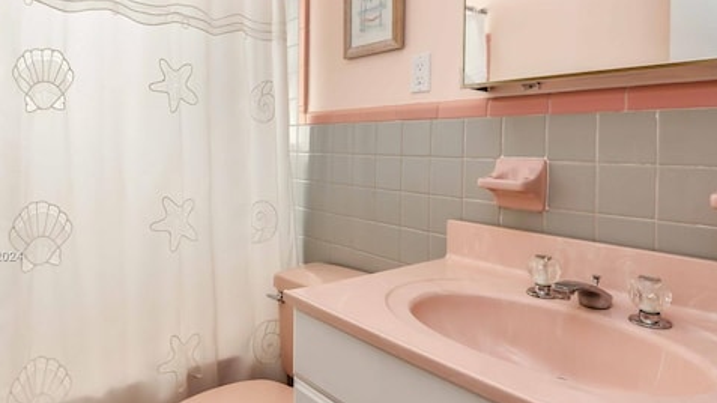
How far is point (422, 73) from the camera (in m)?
1.279
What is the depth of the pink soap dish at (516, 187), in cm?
106.1
